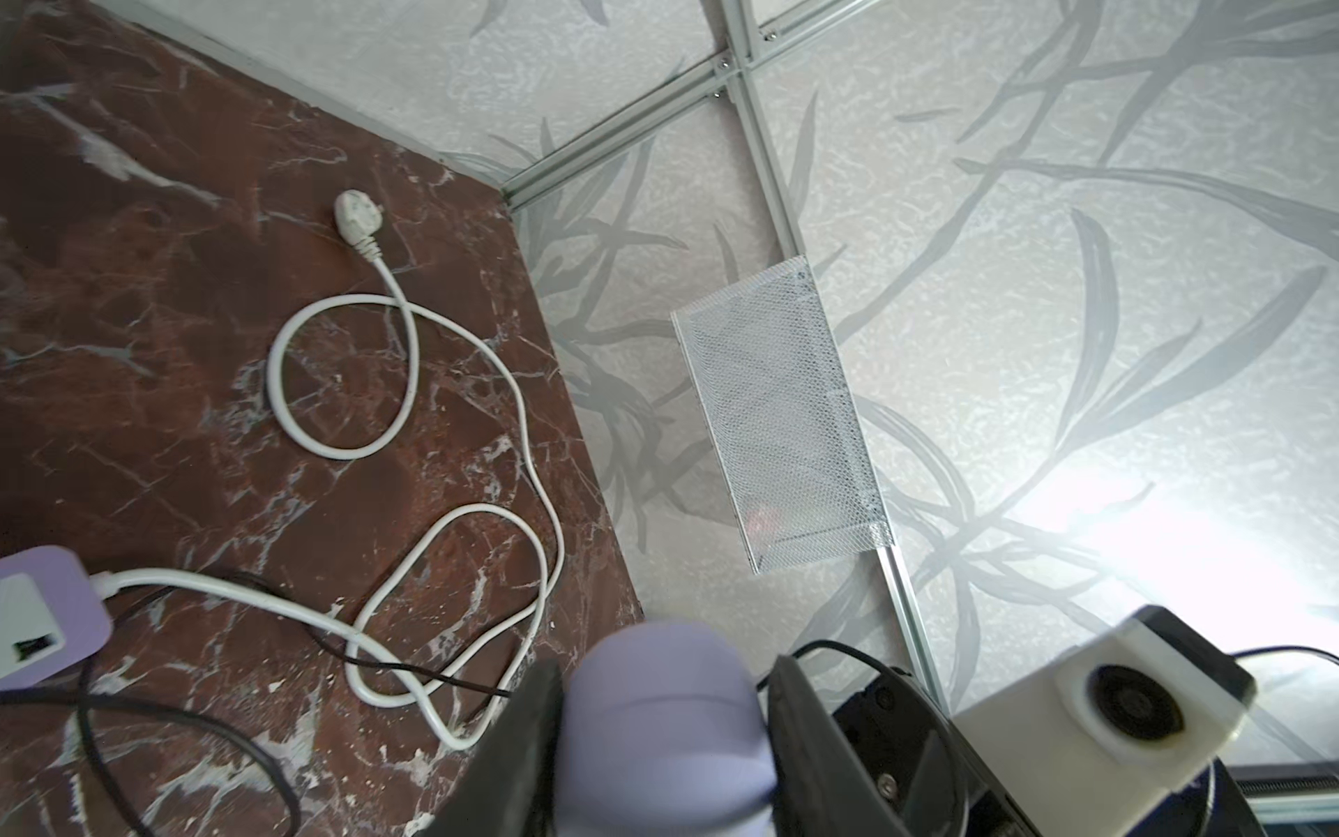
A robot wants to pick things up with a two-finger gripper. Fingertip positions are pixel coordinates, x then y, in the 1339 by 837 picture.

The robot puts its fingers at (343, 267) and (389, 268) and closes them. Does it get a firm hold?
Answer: Yes

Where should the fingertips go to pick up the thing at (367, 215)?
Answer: [[303, 209], [395, 272]]

